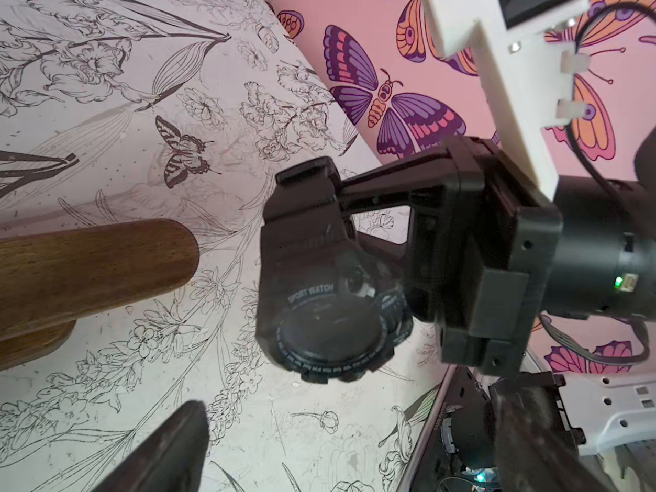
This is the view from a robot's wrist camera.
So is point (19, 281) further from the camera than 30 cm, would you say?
no
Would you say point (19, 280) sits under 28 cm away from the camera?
yes
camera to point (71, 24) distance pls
approximately 39.6 cm
